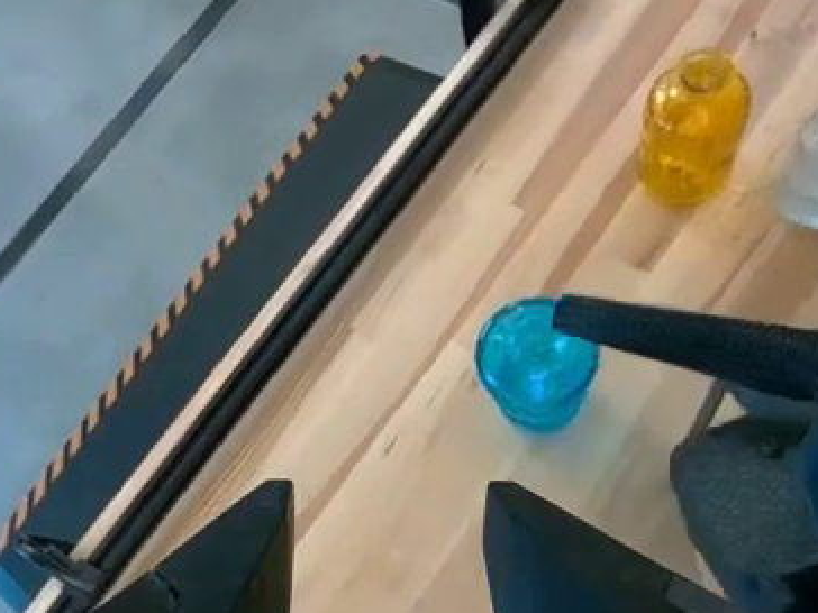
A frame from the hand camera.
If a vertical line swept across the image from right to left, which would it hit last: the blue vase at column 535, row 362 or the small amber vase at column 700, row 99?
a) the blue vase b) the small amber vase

a

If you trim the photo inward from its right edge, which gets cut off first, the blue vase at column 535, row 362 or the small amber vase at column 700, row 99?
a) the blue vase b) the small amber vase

b

